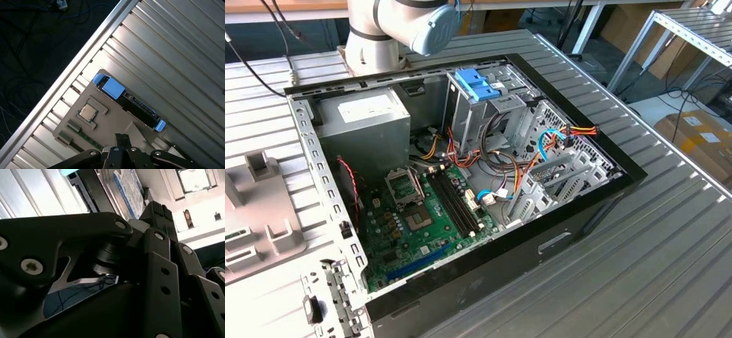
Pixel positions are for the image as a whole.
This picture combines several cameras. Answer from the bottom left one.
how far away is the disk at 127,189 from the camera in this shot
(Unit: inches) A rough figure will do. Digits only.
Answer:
10
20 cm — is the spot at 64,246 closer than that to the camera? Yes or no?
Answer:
yes
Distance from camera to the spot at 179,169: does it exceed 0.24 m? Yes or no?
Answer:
yes
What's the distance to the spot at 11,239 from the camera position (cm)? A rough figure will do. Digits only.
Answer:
8
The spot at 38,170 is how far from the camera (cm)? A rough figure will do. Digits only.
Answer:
35
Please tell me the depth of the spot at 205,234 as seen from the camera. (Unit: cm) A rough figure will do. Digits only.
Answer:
37
